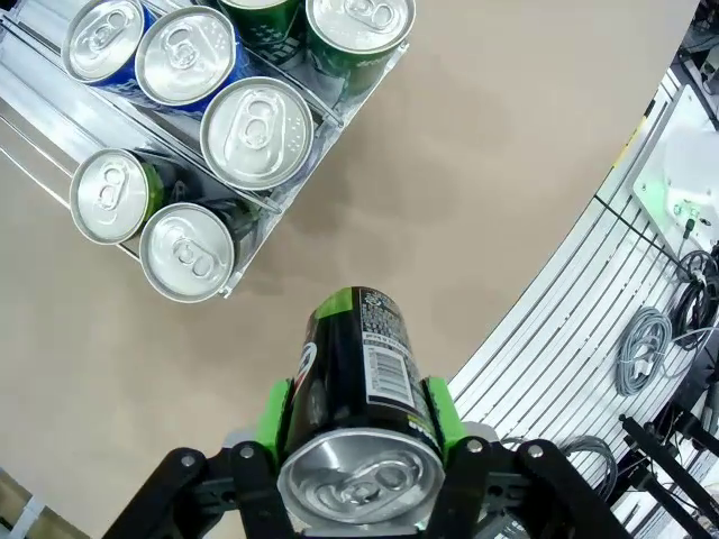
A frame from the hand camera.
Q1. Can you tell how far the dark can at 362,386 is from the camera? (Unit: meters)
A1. 0.117

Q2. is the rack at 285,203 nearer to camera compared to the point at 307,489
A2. No.

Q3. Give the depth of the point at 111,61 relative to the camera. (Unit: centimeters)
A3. 15.4

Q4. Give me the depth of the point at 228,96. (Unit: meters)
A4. 0.163

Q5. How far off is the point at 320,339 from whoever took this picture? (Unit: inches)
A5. 6.1

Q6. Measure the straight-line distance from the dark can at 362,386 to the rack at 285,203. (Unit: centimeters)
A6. 22.2

